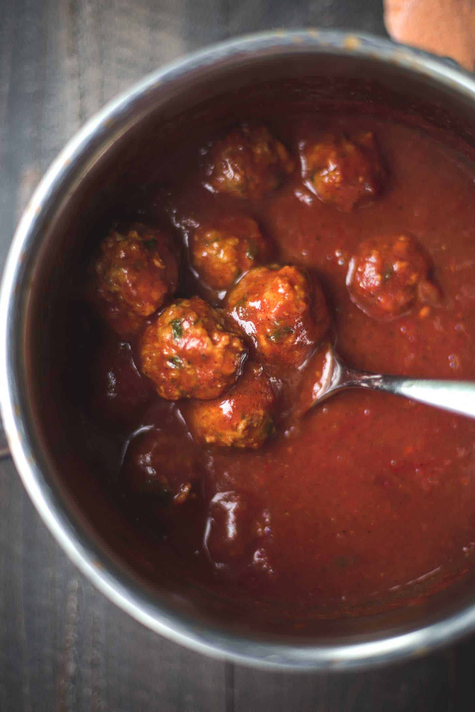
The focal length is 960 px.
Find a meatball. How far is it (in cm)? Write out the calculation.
Position in the image: (133, 275)
Edges: (118, 332), (148, 227)
Span in the image = √((148 - 118)² + (332 - 227)²) = 109 px
True span ≈ 3.9 cm
Distance = focal length × true span / span in the image = 960 × 3.9 / 109 = 34.3 cm
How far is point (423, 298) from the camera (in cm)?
35.8
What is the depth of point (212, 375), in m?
0.34
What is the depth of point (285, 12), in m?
0.39
